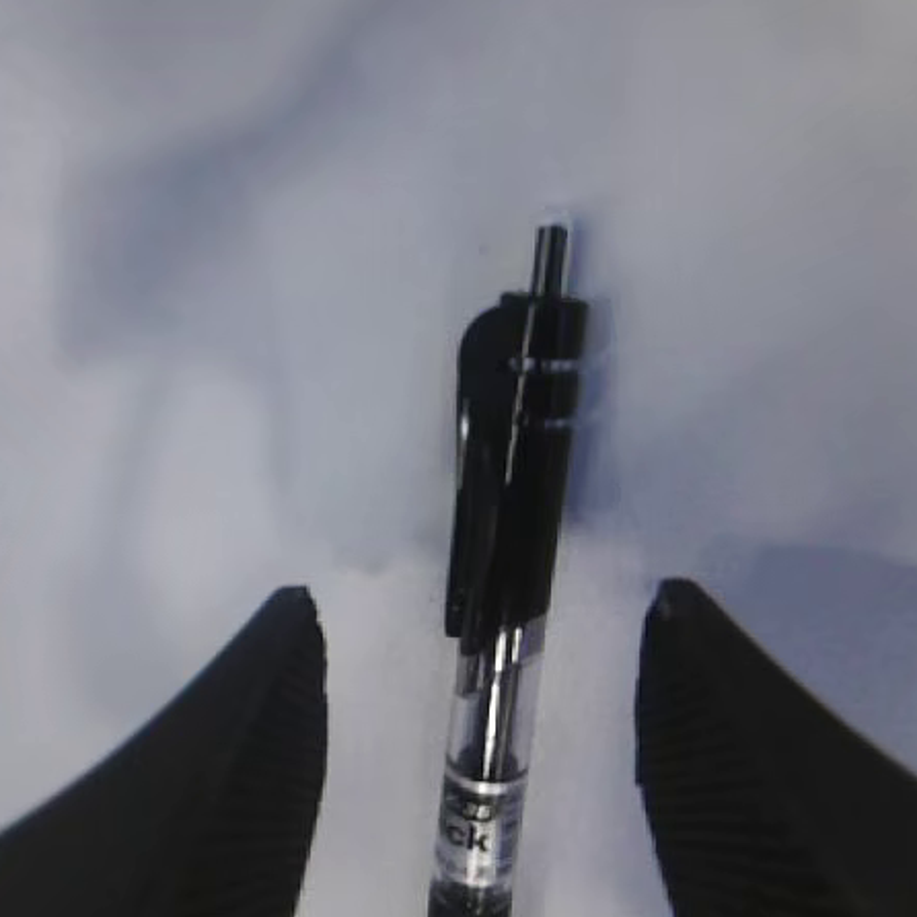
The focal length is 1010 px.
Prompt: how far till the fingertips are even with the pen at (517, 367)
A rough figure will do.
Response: 0.02 meters

